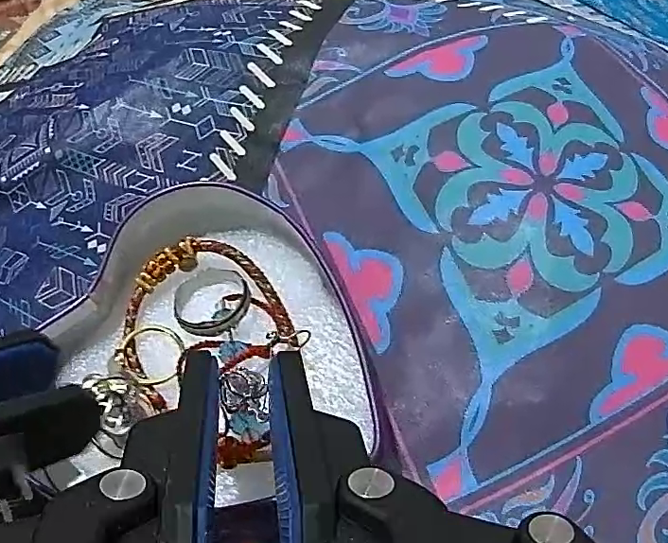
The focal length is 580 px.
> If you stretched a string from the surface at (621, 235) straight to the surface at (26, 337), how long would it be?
16.6 centimetres
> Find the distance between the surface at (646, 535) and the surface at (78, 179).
23.8 centimetres
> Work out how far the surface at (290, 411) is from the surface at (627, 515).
10.8 centimetres
